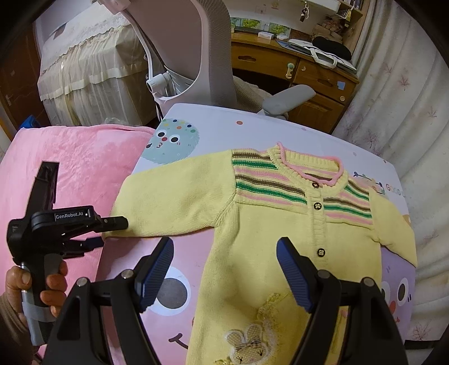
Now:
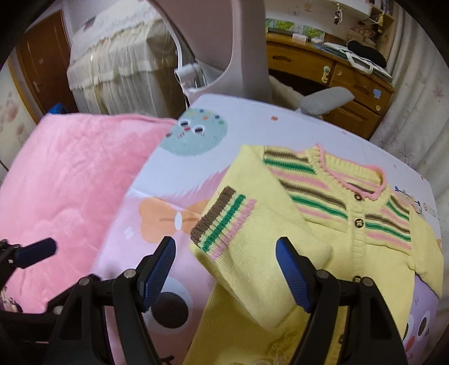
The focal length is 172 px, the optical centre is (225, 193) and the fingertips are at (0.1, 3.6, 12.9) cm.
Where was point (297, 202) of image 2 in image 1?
[262, 193]
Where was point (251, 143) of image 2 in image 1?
[220, 149]
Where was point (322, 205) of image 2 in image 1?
[284, 194]
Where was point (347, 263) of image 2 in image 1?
[310, 239]
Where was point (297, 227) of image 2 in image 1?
[262, 213]
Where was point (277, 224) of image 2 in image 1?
[246, 212]
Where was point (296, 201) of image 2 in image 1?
[261, 192]
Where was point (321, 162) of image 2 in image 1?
[282, 159]
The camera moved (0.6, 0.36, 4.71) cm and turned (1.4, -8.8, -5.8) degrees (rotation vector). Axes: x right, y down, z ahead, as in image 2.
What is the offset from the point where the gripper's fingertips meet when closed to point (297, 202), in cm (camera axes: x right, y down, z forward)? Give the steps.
In image 1: (262, 193)
Lens distortion: small
Corrected for the turn = (262, 193) rotated by (-1.4, 8.8, 5.8) degrees = (290, 203)
Disparity in x = 290 - 297 = -7 px, too small to triangulate
Estimated depth ≈ 18.6 cm
Right of the camera ≈ 8.4 cm
Down from the camera ≈ 1.0 cm
Offset = (right, down, depth) - fingertips = (8.4, 1.0, 18.6) - (0.1, 3.6, 12.9) = (8.3, -2.6, 5.7) cm
Between the fingers? no
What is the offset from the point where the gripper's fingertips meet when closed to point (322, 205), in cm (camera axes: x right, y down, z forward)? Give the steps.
In image 1: (284, 194)
Lens distortion: too large to triangulate
Estimated depth ≈ 18.3 cm
Right of the camera ≈ 11.7 cm
Down from the camera ≈ 1.5 cm
Offset = (right, down, depth) - fingertips = (11.7, 1.5, 18.3) - (0.1, 3.6, 12.9) = (11.6, -2.1, 5.4) cm
Between the fingers? no
